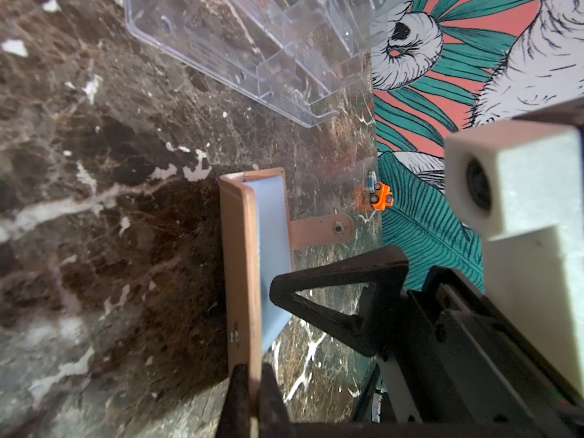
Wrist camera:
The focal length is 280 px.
Question: Which of the spot at pixel (212, 99) and the spot at pixel (192, 271) is at the front, depth-wise? Return JSON.
Answer: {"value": "spot at pixel (192, 271)"}

Question: the camera and the spot at pixel (205, 145) more than 0.3 m apart? Return JSON.
Answer: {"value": false}

Question: Tell me the distance from the viewpoint to the spot at pixel (205, 325). Measure in meters. Return JSON.
Answer: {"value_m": 0.136}

Question: What is the depth value of the spot at pixel (1, 43) (meters)? Return JSON.
Answer: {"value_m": 0.070}

Question: So how far away from us is the spot at pixel (489, 308) in this picture (meters)? Return JSON.
Answer: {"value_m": 0.140}

Question: What's the z-distance of the spot at pixel (186, 33) from the camera (meters)? Return JSON.
Answer: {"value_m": 0.136}

Question: Roughly how far is the spot at pixel (212, 99) from the spot at pixel (489, 308) in the actual scene (meters)? Return JSON.
Answer: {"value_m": 0.166}

